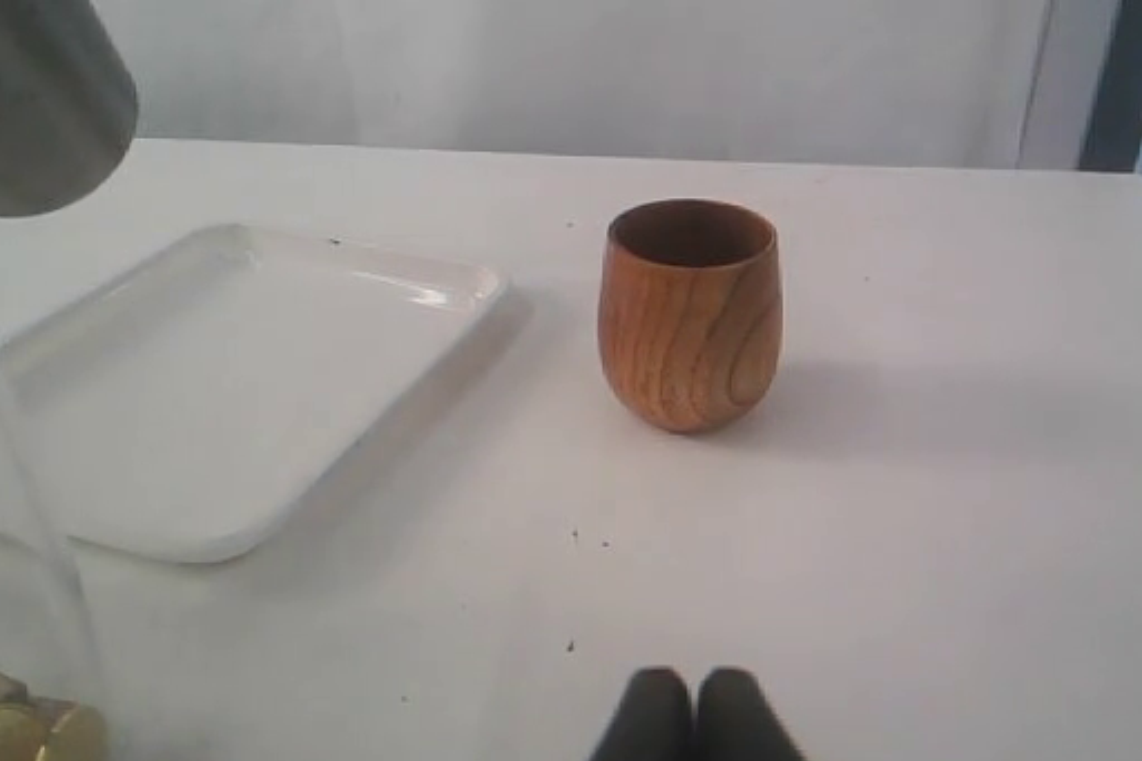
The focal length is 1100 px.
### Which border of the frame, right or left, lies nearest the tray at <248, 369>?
left

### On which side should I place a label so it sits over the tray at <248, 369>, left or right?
left

